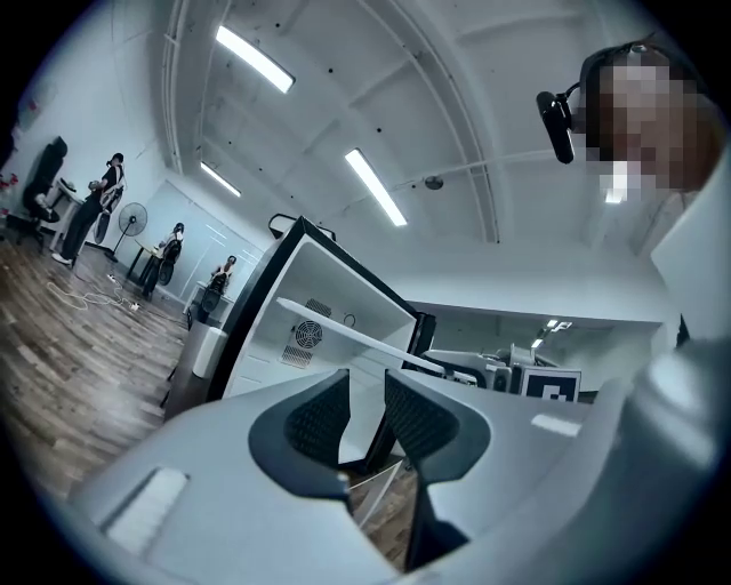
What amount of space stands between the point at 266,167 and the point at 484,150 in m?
4.070

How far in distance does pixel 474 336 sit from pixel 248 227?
21.707ft

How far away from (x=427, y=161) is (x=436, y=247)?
171.6 centimetres

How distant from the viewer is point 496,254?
250.0cm

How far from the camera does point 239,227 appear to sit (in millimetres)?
3781

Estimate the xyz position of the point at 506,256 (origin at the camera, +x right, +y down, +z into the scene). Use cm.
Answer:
(230.5, -52.0, 237.1)

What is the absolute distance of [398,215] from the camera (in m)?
2.190

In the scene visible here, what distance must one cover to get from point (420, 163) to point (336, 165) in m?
1.472

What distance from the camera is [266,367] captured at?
0.387 m

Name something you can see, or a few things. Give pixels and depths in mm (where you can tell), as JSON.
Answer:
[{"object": "shelf", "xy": [342, 328]}, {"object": "fridge", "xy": [332, 287], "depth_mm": 418}, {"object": "standing fan", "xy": [131, 218]}]

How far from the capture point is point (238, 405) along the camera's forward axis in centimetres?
5.2

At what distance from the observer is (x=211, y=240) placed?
3354mm

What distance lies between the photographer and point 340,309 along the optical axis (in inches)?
21.33

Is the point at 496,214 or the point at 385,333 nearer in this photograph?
the point at 385,333

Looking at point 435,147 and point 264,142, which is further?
point 264,142

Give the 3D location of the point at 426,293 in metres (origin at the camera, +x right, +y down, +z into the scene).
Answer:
(1.096, 0.095, 3.074)

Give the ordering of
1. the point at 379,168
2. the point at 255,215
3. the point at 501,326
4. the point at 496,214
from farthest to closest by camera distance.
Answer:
the point at 255,215, the point at 501,326, the point at 379,168, the point at 496,214

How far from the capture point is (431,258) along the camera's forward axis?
3314 millimetres
